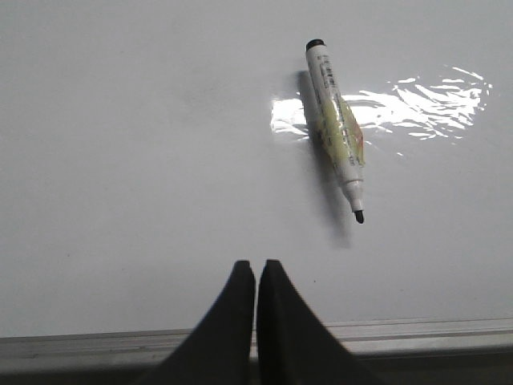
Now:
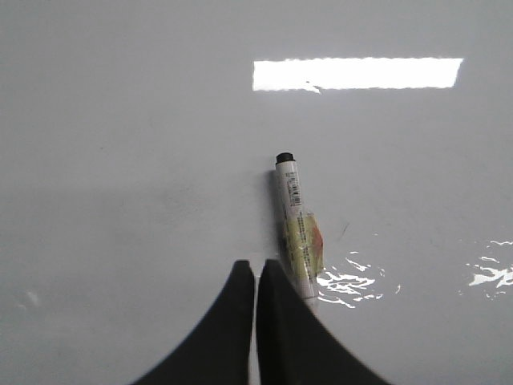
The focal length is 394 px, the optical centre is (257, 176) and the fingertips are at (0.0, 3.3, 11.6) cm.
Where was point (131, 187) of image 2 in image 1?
[151, 88]
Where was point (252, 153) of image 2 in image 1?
[279, 54]
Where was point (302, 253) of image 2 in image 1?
[340, 135]
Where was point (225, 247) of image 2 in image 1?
[254, 143]
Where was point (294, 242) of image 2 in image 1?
[331, 126]
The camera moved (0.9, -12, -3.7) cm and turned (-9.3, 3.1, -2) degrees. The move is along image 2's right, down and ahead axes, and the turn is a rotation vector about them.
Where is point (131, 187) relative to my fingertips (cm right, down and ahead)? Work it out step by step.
Same point in image 1: (151, 88)
Lens distortion: small
With the camera's turn undone = (151, 88) rotated by (9.3, -3.1, 2) degrees = (126, 11)
Disparity in y = 11 - 187 = -176 px
Pixels from centre = 11 - 176 = -165 px
Depth = (focal length · move down - pixels from centre · move ahead) / disparity = (394 · (-12) - (-165) · (-3.7)) / (-176) = (-4728 - 610.5) / (-176) = -5338.5 / (-176) = 30.3 cm
Right of the camera = (x - centre x) · depth / focal length = (131 - 257) · 30.3 / 394 = -9.7 cm
Down from the camera = (y - centre y) · depth / focal length = (187 - 176) · 30.3 / 394 = 0.8 cm
Offset = (right, down, depth) - fingertips = (-9.7, 0.8, 30.3) - (0.0, 3.3, 11.6) = (-9.7, -2.5, 18.7) cm
Between the fingers? no
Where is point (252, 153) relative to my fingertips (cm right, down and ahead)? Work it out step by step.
Same point in image 1: (279, 54)
Lens distortion: small
With the camera's turn undone = (279, 54) rotated by (9.3, -3.1, 2) degrees = (264, -20)
Disparity in y = -20 - 153 = -173 px
Pixels from centre = -20 - 176 = -196 px
Depth = (focal length · move down - pixels from centre · move ahead) / disparity = (394 · (-12) - (-196) · (-3.7)) / (-173) = (-4728 - 725.2) / (-173) = -5453.2 / (-173) = 31.5 cm
Right of the camera = (x - centre x) · depth / focal length = (252 - 257) · 31.5 / 394 = -0.4 cm
Down from the camera = (y - centre y) · depth / focal length = (153 - 176) · 31.5 / 394 = -1.8 cm
Offset = (right, down, depth) - fingertips = (-0.4, -1.8, 31.5) - (0.0, 3.3, 11.6) = (-0.4, -5.1, 19.9) cm
Between the fingers? no
